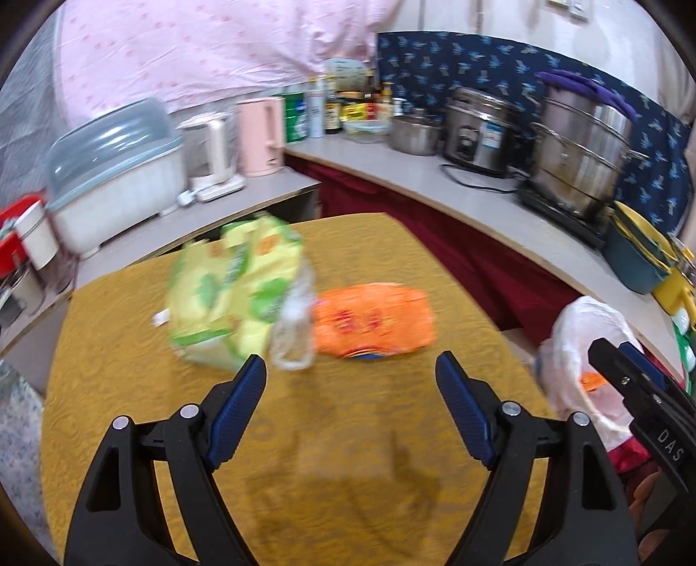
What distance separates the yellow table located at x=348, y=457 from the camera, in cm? About 20.2 cm.
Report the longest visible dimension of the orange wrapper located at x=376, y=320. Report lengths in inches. 5.2 in.
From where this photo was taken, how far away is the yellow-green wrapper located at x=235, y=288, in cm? I'd say 24.1 cm.
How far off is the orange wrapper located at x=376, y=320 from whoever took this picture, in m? The depth is 0.293 m.
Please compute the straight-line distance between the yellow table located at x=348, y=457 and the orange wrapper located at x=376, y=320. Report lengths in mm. My estimate is 149 mm.
